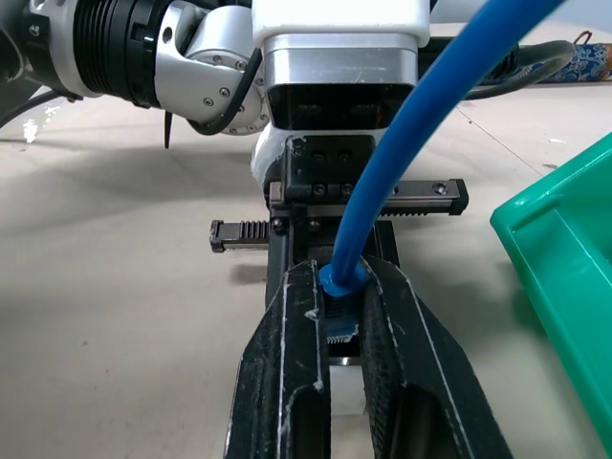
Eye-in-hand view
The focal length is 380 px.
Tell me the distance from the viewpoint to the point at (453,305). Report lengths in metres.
0.168 m
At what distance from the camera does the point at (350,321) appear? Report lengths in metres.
0.088 m
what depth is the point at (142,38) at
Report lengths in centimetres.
18.1 cm
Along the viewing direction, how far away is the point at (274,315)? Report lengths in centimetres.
7.1 cm
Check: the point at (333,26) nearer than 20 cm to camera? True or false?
True
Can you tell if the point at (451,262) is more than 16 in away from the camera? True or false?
False
